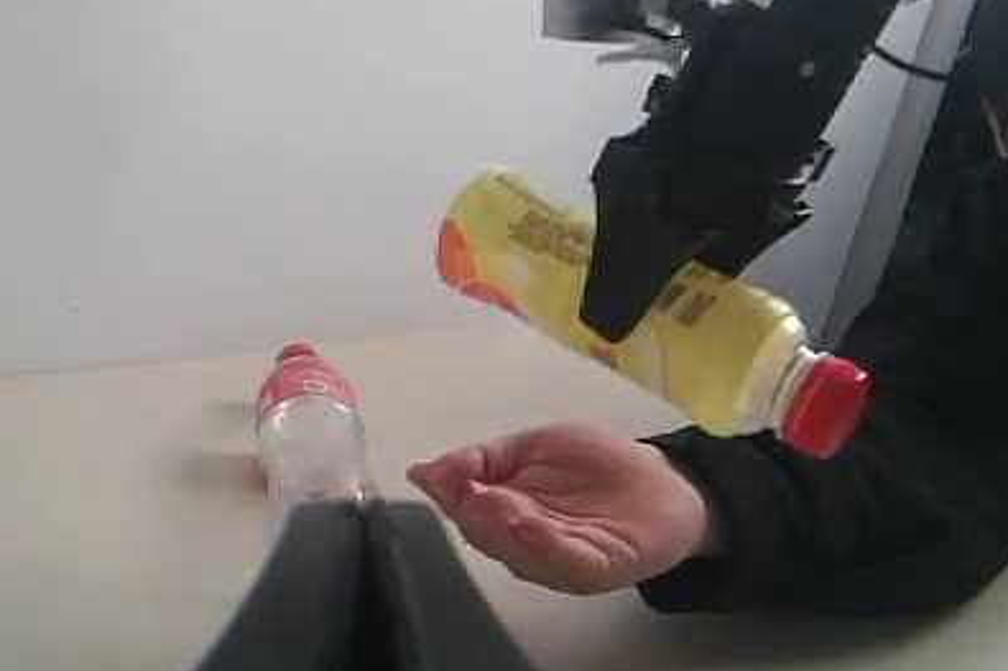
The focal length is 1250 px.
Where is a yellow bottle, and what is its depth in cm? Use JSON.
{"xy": [718, 343], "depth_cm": 43.6}
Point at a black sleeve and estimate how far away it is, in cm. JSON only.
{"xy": [912, 519], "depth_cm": 61.7}
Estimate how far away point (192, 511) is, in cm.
68.2
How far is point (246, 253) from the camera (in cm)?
91.1
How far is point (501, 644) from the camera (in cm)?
8.8
